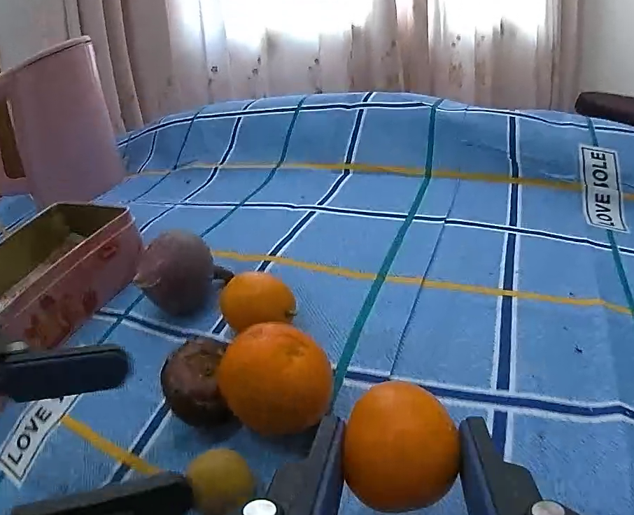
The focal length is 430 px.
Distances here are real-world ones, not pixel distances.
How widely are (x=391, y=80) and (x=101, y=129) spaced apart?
3.694 feet

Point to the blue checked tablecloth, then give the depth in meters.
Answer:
(569,369), 0.166 meters

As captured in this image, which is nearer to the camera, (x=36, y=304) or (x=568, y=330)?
(x=568, y=330)

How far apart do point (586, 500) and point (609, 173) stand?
291mm

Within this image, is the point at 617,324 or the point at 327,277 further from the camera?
the point at 327,277

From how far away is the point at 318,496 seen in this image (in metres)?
0.080

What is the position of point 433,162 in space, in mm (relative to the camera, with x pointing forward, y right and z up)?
(375, 103, 88)

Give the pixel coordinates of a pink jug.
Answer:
[52,124]

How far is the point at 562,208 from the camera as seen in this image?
0.302 meters

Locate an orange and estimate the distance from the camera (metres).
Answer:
(399, 447), 0.097 metres

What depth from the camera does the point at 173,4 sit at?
97.6 cm

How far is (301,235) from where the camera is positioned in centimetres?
31.3

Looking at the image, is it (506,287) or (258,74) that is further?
(258,74)

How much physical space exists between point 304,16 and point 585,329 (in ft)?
4.315

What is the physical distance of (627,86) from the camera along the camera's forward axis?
1772 mm

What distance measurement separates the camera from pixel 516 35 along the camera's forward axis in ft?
5.548

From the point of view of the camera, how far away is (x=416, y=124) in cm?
39.1

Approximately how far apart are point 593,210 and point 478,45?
1.621 meters

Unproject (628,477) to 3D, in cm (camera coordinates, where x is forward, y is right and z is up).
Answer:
(11.3, 11.4, -8.0)

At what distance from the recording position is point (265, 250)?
30.2 cm
